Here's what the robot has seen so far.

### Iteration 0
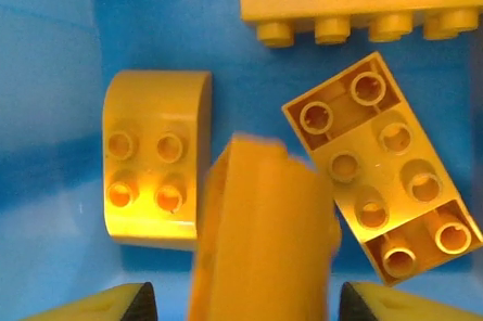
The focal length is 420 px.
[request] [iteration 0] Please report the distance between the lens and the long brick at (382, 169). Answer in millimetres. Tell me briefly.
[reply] That's 122 mm.

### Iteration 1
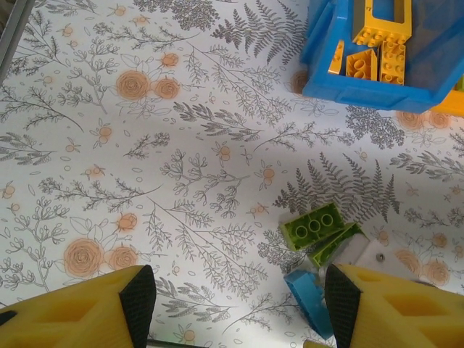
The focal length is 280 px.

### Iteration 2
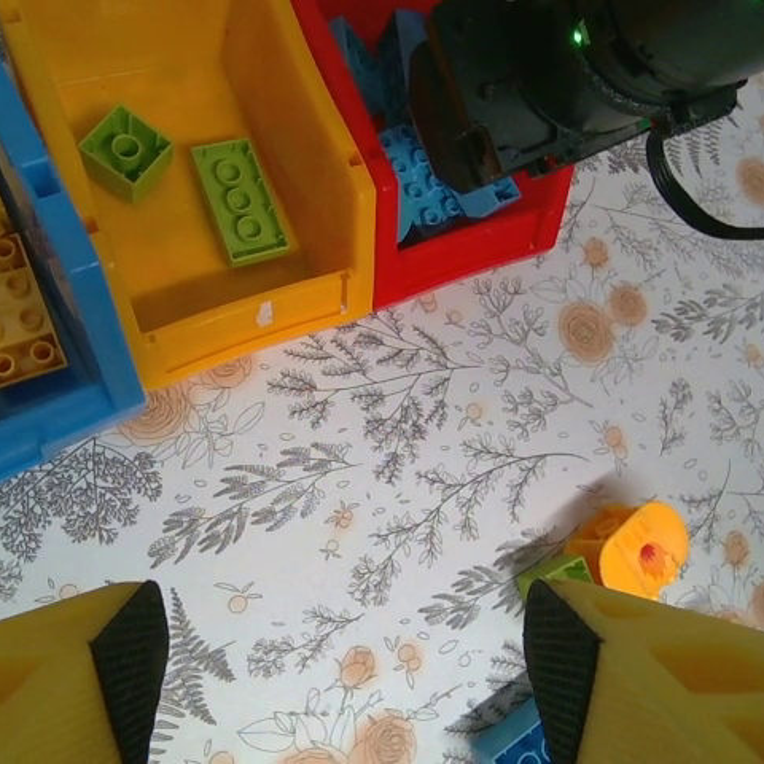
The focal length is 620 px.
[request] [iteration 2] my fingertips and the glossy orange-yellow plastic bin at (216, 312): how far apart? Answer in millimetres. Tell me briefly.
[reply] Roughly 191 mm.
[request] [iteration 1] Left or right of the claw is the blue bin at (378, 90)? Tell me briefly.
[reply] The blue bin at (378, 90)? right.

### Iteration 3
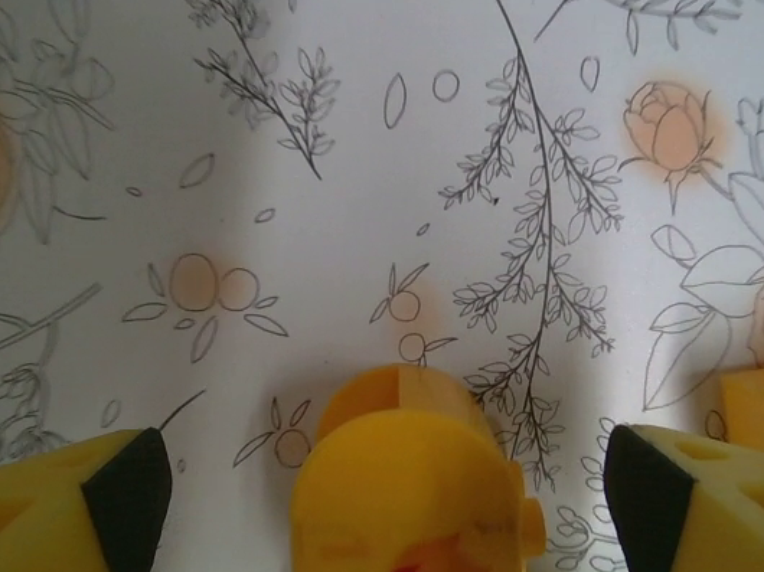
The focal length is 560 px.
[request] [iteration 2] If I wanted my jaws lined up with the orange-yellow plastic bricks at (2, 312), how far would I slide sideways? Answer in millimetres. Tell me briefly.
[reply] Roughly 143 mm left.
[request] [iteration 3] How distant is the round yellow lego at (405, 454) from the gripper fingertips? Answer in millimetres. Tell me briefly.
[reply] 5 mm away.
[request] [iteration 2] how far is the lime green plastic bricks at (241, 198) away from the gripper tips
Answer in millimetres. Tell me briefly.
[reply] My estimate: 266 mm.
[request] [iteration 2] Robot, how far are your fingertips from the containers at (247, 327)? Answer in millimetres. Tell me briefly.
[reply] Distance is 195 mm.
